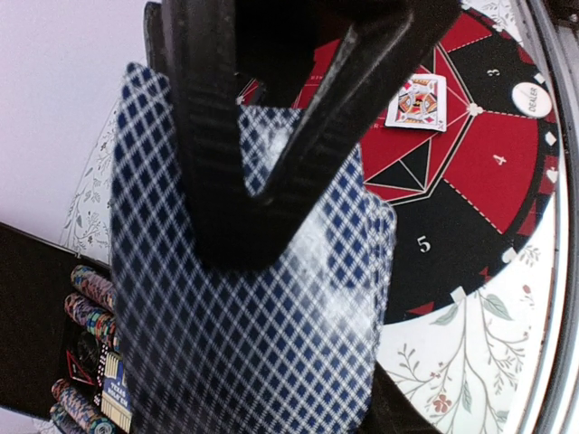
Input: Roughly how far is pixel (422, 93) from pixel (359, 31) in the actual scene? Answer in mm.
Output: 280mm
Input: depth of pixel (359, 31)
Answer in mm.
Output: 62mm
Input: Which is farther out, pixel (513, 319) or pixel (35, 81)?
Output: Pixel (35, 81)
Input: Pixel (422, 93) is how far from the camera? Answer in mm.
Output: 294mm
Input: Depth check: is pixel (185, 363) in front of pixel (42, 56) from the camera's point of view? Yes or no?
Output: Yes
